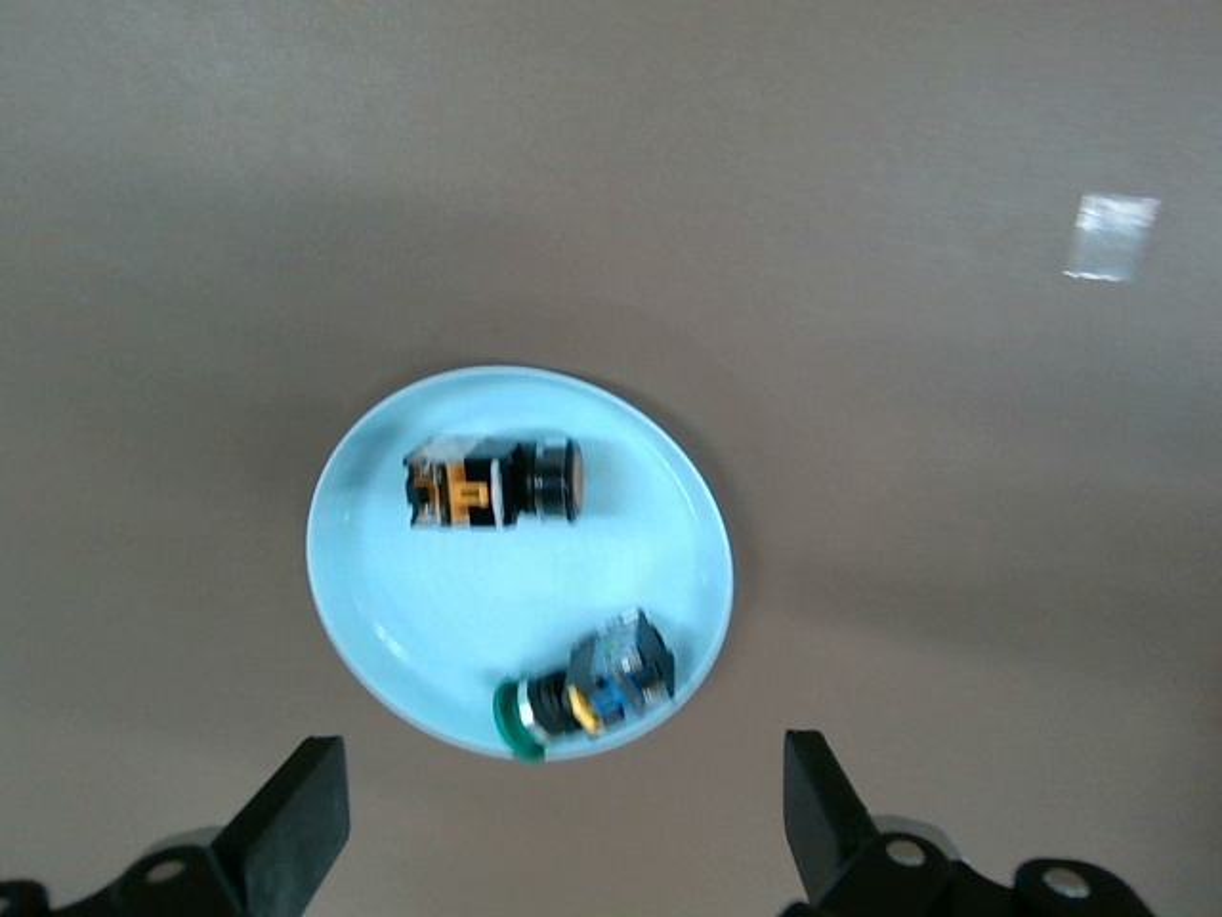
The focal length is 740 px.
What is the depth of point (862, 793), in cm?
36.2
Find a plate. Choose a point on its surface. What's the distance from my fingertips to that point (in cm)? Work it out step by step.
Where the fingertips would meet: pixel (570, 746), depth ≈ 16.4 cm
Plate: pixel (434, 616), depth ≈ 34.6 cm
Ahead = object depth - fingertip depth = 34.6 - 16.4 = 18.2 cm
Right of the fingertips ≈ -7.5 cm
Down from the fingertips ≈ 0.8 cm
Total distance = √(ahead² + right² + down²) = √(18.2² + (-7.5)² + 0.8²) = 19.7 cm
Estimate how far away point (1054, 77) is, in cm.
25.8
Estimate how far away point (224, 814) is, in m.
0.403
